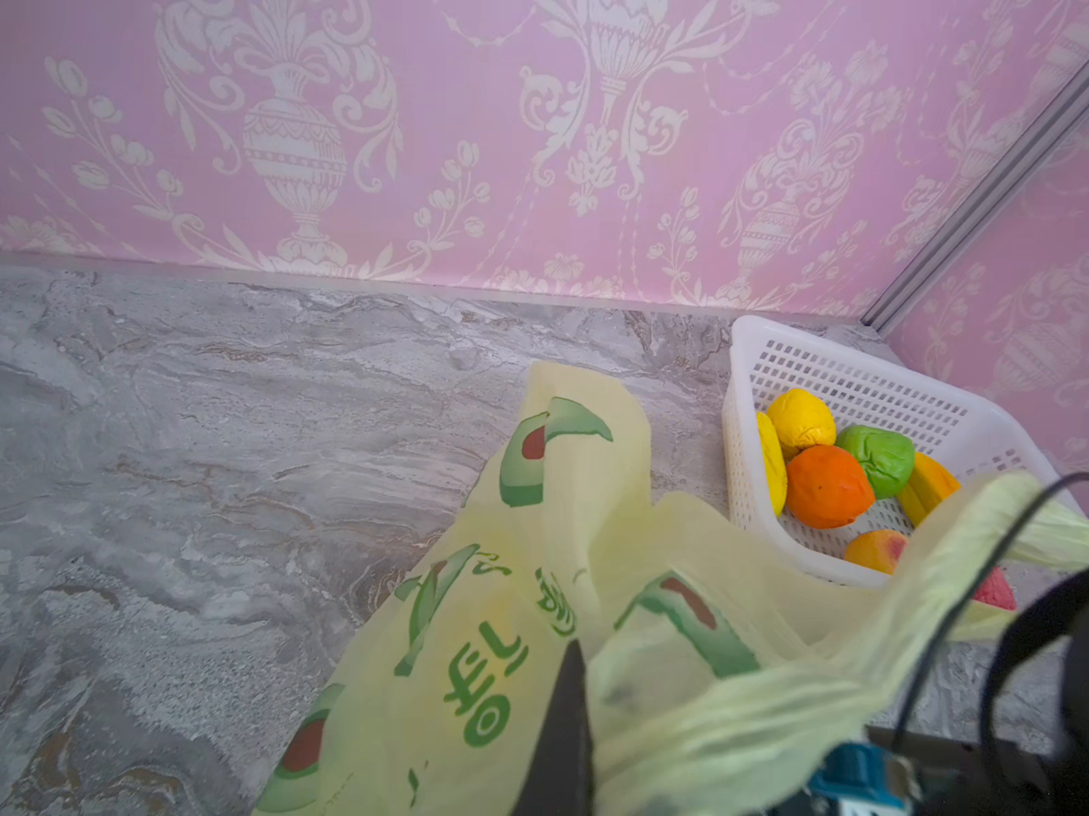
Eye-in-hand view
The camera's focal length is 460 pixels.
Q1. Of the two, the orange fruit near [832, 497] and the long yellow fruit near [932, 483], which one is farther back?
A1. The long yellow fruit is more distant.

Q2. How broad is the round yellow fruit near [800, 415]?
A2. Maybe 5.9 cm.

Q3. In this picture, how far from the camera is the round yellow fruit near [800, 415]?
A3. I'd estimate 46.9 cm.

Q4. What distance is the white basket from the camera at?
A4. Approximately 53.1 cm.

